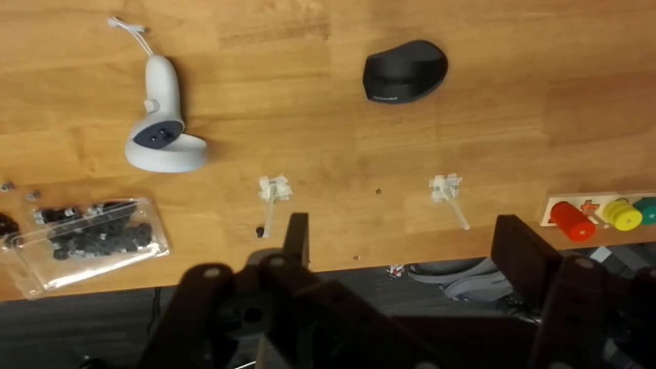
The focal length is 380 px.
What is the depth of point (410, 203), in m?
0.577
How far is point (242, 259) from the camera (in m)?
0.627
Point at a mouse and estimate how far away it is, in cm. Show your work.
Pixel: (406, 69)
Edge pixels: (364, 87), (447, 59)
Apparent span = √((447 − 364)² + (87 − 59)²) = 88 px
Physical span ≈ 10.2 cm
Distance from the camera = focal length × physical span / apparent span = 380 × 10.2 / 88 = 44.0 cm
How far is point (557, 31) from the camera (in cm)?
45.8
